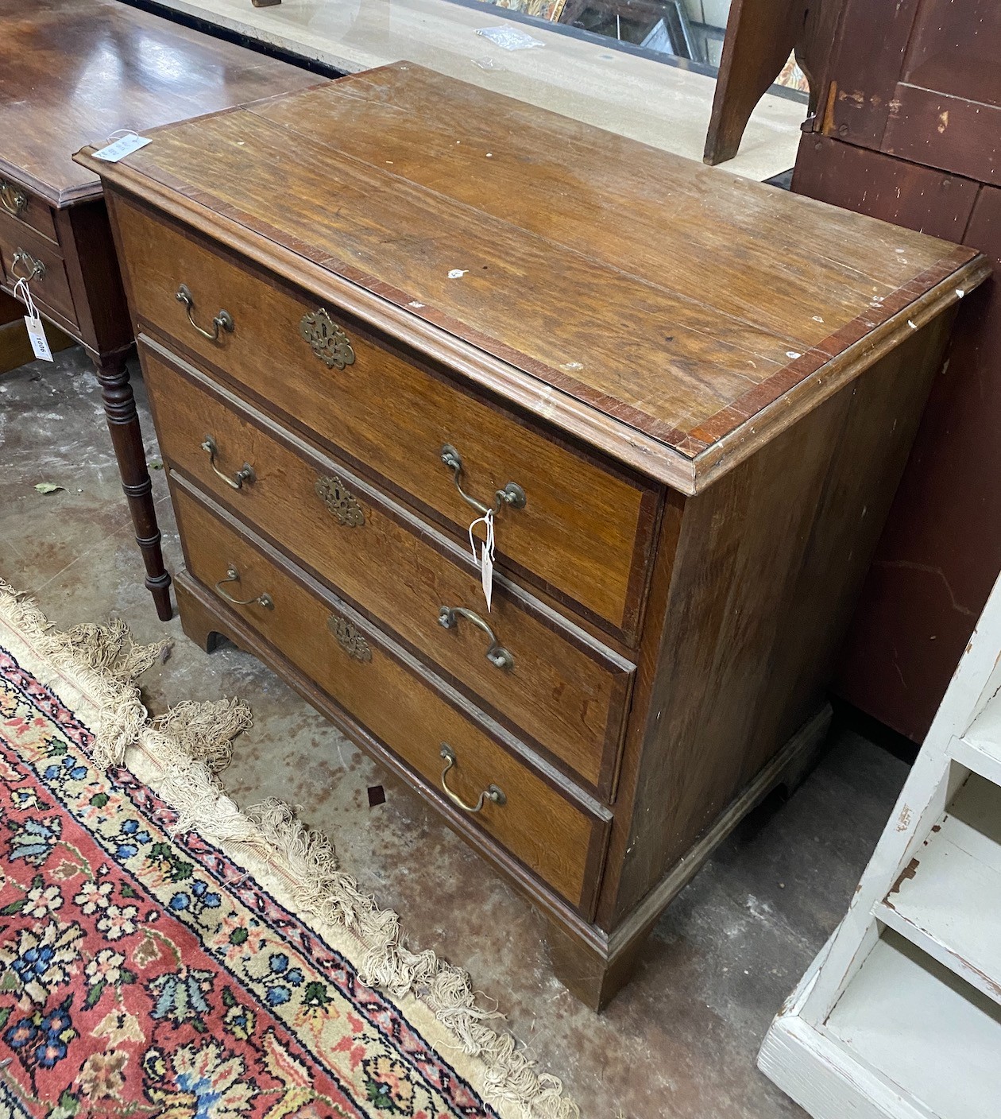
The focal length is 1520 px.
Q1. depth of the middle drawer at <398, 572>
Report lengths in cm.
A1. 186

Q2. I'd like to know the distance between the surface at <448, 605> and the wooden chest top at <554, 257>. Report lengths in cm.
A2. 43

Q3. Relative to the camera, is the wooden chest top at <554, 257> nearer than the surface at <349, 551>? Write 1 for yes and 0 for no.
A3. 1

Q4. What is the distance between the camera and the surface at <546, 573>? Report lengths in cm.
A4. 162

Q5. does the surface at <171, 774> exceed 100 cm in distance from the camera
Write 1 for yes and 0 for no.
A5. 1

